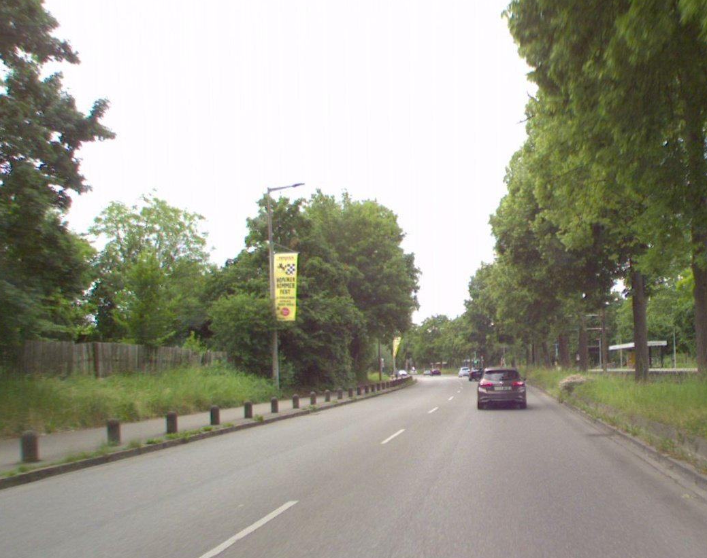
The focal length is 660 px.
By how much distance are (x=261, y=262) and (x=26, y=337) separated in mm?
21533

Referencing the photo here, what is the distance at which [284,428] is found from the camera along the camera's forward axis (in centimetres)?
1922

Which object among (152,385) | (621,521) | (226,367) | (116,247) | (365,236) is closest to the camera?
(621,521)

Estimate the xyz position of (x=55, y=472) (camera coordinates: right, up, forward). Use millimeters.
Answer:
(-4846, -3274, 11990)

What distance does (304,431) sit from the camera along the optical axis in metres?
17.5

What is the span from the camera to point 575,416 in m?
18.4

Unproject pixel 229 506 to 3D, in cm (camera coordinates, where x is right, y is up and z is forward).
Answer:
(-136, -257, 771)

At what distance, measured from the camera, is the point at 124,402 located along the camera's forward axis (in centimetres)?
2188

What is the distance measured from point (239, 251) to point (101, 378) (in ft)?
64.1

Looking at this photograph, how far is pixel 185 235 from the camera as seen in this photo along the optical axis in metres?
42.6

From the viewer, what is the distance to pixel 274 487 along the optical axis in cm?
875

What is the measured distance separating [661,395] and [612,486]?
5.65m

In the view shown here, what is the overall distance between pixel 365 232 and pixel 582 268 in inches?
1306

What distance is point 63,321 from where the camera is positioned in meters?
23.4

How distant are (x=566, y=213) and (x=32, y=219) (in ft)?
39.3

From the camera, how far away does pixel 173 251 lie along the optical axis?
43.4m

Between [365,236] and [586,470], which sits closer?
[586,470]

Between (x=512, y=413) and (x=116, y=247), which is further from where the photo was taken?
(x=116, y=247)

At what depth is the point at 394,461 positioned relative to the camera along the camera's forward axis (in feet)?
34.9

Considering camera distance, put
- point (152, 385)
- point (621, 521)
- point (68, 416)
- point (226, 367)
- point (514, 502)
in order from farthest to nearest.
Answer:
point (226, 367) → point (152, 385) → point (68, 416) → point (514, 502) → point (621, 521)

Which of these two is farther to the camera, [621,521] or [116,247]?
[116,247]

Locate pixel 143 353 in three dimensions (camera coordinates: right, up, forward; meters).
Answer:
(-7.80, -2.95, 27.53)

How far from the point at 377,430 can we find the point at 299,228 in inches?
1109
